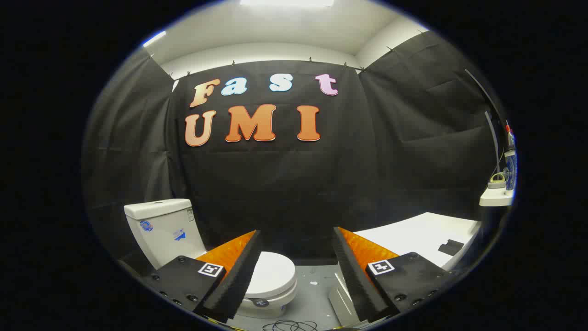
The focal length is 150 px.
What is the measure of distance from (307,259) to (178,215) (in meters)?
1.130

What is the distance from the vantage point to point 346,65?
1.210 meters

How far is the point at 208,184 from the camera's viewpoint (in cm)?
111.2

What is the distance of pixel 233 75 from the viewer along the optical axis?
3.688 feet

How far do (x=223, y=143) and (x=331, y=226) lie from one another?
3.927ft

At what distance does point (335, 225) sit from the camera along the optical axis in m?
1.165

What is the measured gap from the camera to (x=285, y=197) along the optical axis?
3.762 ft

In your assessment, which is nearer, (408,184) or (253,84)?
(408,184)

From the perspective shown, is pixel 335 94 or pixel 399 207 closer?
pixel 399 207

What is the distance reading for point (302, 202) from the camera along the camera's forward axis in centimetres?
115.4

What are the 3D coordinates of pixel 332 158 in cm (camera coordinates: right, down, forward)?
(27.9, -12.4, 117.5)

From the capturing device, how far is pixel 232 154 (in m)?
1.120

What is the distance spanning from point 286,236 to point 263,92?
144.5cm

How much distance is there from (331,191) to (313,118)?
702 millimetres

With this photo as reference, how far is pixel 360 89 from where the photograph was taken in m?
1.182

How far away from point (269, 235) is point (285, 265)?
68.0 cm

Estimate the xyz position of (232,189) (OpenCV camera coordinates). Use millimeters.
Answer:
(-523, 163, 1122)

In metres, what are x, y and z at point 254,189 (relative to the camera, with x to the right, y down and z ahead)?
(-0.336, 0.158, 1.132)

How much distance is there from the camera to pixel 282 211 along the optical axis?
45.00 inches

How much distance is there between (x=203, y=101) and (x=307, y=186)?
1.359 m

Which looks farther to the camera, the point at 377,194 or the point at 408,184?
the point at 377,194
